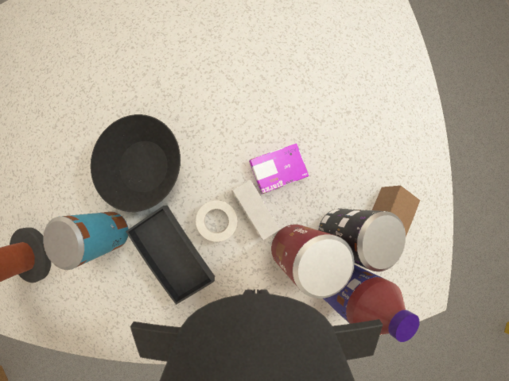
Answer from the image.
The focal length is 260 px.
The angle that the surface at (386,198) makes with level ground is 90°.
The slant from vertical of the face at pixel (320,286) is 90°.
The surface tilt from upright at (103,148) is 27°.
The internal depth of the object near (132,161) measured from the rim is 43 mm.
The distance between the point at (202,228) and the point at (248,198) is 71 mm.
